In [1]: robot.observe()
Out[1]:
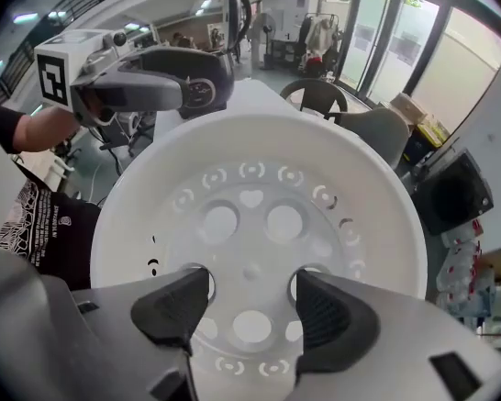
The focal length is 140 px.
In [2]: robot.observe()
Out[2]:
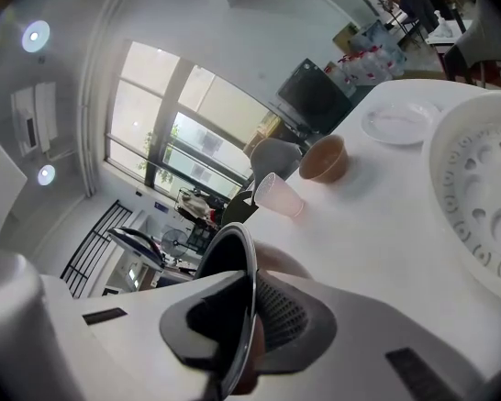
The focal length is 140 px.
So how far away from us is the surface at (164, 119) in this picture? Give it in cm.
about 315 cm
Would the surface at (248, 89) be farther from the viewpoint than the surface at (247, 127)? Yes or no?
no
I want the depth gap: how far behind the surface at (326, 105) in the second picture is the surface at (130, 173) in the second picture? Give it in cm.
about 257 cm
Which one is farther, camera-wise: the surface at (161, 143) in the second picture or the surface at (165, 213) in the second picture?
the surface at (165, 213) in the second picture
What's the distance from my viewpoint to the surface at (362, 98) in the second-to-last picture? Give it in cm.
about 237 cm
